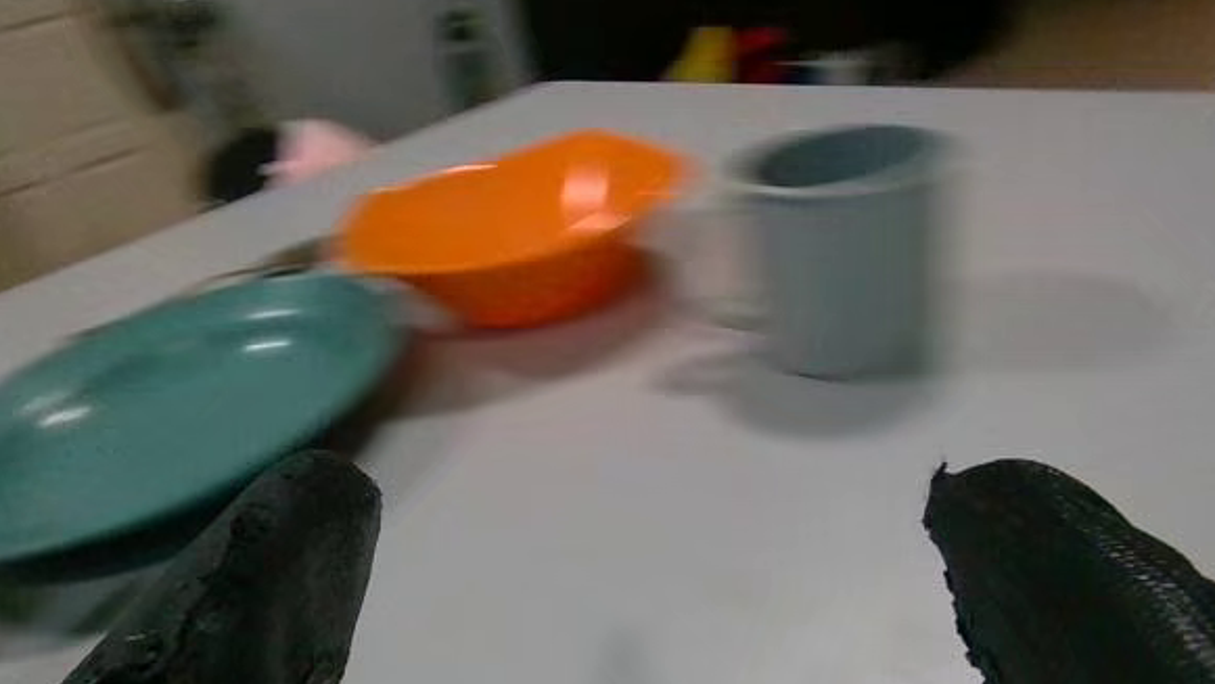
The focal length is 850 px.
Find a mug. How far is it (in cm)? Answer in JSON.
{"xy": [837, 203], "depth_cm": 28.8}
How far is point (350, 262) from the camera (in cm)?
41.7
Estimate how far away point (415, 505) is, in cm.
32.3
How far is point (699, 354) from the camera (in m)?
0.369
